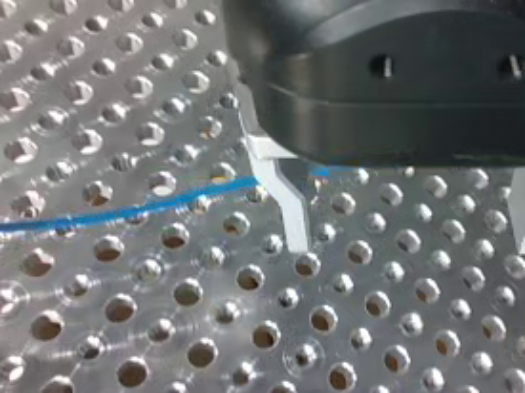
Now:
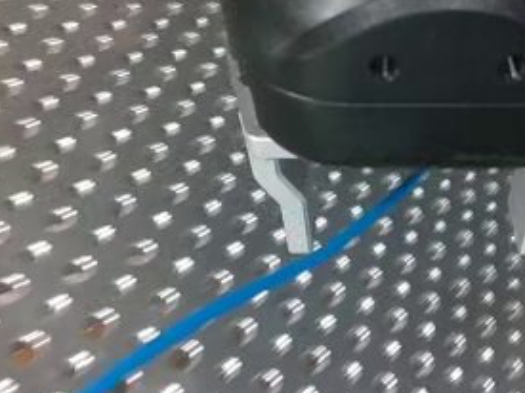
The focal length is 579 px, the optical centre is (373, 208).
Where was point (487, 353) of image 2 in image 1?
out of view
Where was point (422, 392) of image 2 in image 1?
out of view
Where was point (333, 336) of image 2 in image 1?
out of view
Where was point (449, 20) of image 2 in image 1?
on the gripper
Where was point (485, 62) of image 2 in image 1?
on the gripper
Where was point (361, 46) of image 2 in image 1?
on the gripper
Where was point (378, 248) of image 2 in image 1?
out of view
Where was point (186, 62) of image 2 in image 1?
out of view
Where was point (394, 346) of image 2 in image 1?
out of view
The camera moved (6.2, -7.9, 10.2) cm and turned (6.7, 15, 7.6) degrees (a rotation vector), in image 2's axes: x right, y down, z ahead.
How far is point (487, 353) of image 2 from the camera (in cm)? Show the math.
Same point in image 1: out of view, so can't triangulate
Depth by eye ≈ 24.6 cm
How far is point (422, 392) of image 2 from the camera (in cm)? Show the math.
Same point in image 1: out of view, so can't triangulate
Depth by eye ≈ 22.0 cm
